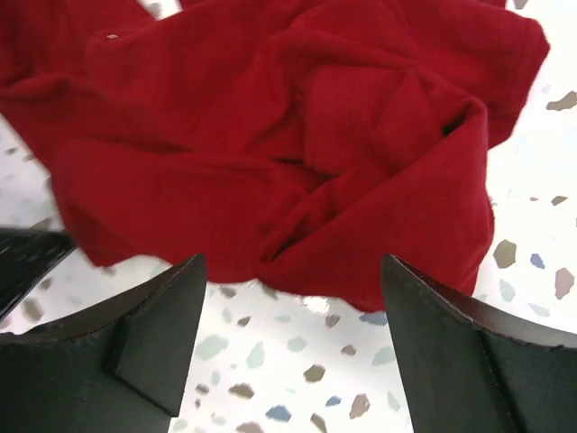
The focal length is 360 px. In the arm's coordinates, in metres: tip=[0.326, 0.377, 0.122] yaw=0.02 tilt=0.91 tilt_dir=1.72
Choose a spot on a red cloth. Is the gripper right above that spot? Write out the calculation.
Red cloth: at (291, 140)
Where the gripper would land: (300, 259)
Error right in the picture ≈ -0.015 m
Error up in the picture ≈ 0.073 m
Picture right, in the arm's axes = (cos(yaw), sin(yaw)) = (cos(0.02), sin(0.02)) = (1.000, 0.020)
Picture up, in the arm's axes = (-sin(yaw), cos(yaw)) = (-0.020, 1.000)
Move = error right × picture right + error up × picture up = -0.015 × (1.000, 0.020) + 0.073 × (-0.020, 1.000) = (-0.016, 0.073) m
Goal = tip + move = (0.326, 0.377) + (-0.016, 0.073) = (0.310, 0.450) m
Length of the move = √((-0.016)² + 0.073²) = 0.075 m
Lined up (within 0.02 m)? 0.075 ≥ 0.02, so no
